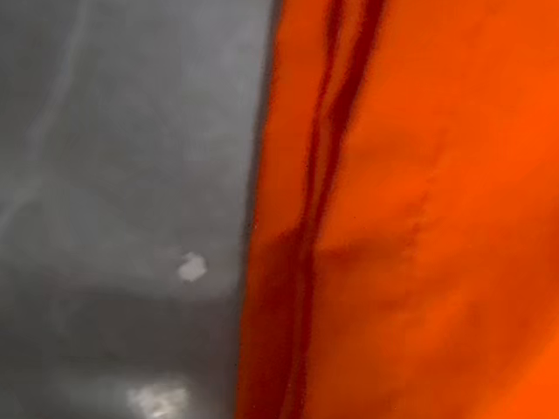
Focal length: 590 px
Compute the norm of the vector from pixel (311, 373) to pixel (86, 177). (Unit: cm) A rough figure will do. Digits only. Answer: 5
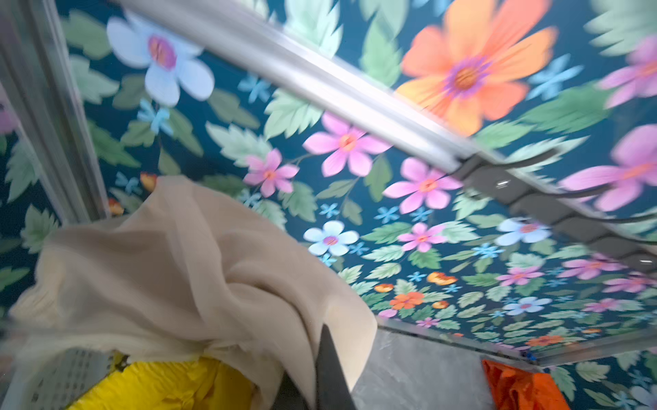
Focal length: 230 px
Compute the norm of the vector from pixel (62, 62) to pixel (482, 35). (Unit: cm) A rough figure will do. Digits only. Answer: 37
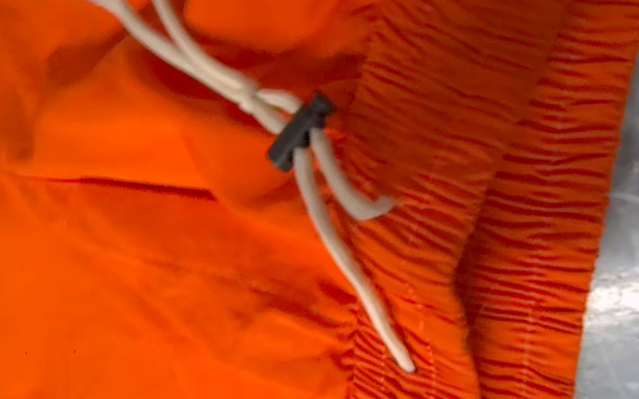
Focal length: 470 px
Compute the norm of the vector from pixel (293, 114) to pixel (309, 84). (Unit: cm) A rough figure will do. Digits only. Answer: 1
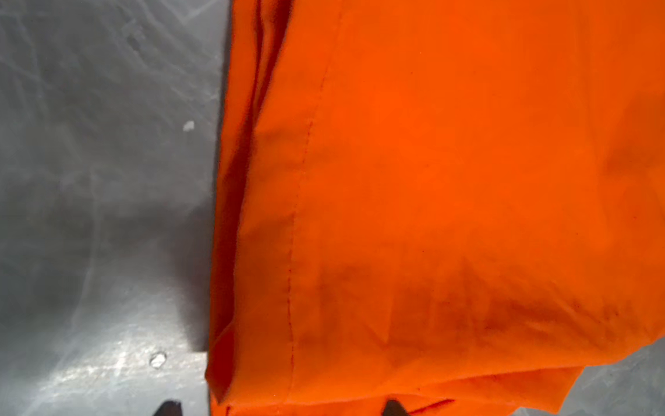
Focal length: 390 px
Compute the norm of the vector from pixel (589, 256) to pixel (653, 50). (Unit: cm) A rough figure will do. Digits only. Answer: 11
